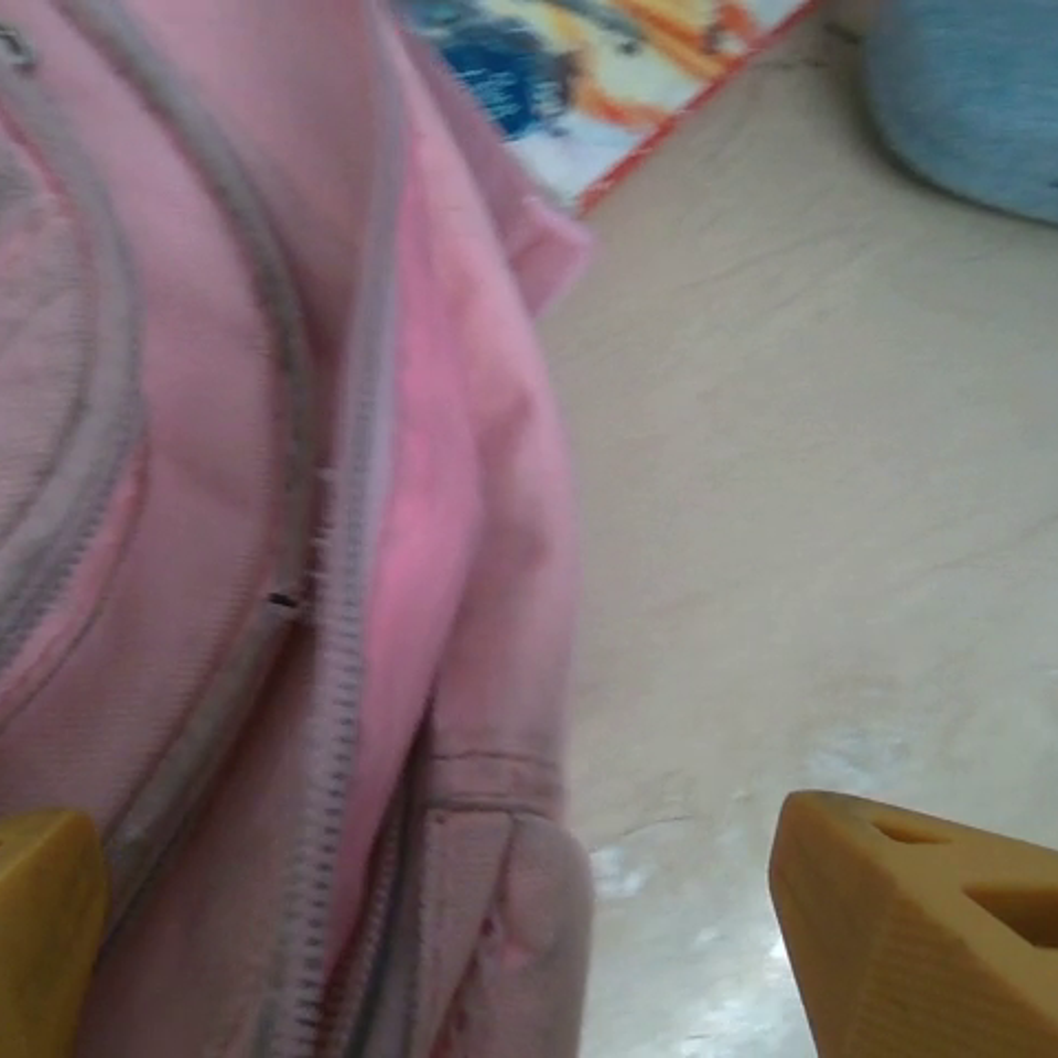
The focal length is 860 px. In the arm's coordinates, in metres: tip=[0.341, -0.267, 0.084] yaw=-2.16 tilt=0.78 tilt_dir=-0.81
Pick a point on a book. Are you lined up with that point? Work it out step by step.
Book: at (585, 82)
Where the gripper would land if lowered straight down: (394, 828)
Offset right in the image ≈ 0.046 m
Offset up in the image ≈ 0.155 m
Image right, in the arm's axes = (cos(yaw), sin(yaw)) = (cos(-2.16), sin(-2.16)) = (-0.556, -0.831)
Image up, in the arm's axes = (-sin(yaw), cos(yaw)) = (0.831, -0.556)
Move = offset right × image right + offset up × image up = 0.046 × (-0.556, -0.831) + 0.155 × (0.831, -0.556) = (0.103, -0.124) m
New position = tip + move = (0.341, -0.267) + (0.103, -0.124) = (0.444, -0.391) m
Length of the move = √(0.103² + (-0.124)²) = 0.161 m
Lined up (within 0.02 m)? 0.161 ≥ 0.02, so no
